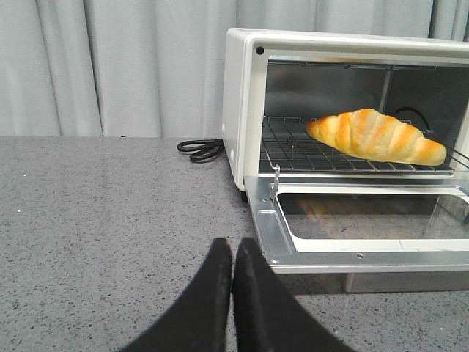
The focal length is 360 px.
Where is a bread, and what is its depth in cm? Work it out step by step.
Pixel: (363, 133)
Endpoints: (372, 159), (382, 114)
Size in the image = √((382 - 372)² + (159 - 114)²) = 46 px
Physical size ≈ 5.4 cm
Distance = focal length × physical size / size in the image = 360 × 5.4 / 46 = 42.3 cm
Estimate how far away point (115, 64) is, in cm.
62.1
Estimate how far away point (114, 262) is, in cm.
34.1
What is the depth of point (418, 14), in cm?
68.2
